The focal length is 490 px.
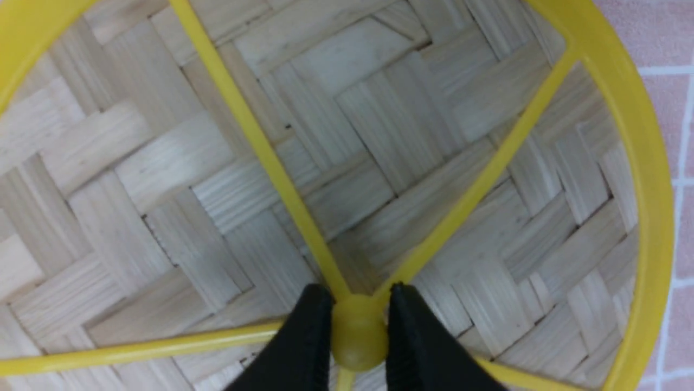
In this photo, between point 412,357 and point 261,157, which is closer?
point 412,357

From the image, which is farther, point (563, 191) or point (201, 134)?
point (563, 191)

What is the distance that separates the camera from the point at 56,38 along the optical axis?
0.383ft

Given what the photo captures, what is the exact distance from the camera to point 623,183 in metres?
0.15

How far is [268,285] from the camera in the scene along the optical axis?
0.416 feet

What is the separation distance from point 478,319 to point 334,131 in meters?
0.07

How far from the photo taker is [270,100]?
0.398 ft

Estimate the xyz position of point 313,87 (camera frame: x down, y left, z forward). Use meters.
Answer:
(-0.029, 0.009, 0.123)

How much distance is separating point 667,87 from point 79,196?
18.5 centimetres

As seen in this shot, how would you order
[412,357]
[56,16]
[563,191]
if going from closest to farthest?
[412,357] → [56,16] → [563,191]

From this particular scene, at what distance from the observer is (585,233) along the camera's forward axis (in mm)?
148

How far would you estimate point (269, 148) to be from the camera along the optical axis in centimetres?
12.2

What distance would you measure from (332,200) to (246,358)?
0.157 feet

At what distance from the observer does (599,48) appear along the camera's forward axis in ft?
0.47

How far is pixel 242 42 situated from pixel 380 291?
0.07 m

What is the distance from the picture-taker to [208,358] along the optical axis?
0.425 feet

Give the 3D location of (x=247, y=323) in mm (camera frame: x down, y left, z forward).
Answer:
(32, 27, 128)

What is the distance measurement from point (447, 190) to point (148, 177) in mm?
77

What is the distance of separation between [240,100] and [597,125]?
103mm

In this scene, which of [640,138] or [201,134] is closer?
[201,134]

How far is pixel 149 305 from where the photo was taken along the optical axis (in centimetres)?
12.6

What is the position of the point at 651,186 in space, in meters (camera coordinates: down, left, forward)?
(-0.005, -0.095, 0.155)

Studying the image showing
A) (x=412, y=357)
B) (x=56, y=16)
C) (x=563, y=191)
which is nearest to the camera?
(x=412, y=357)
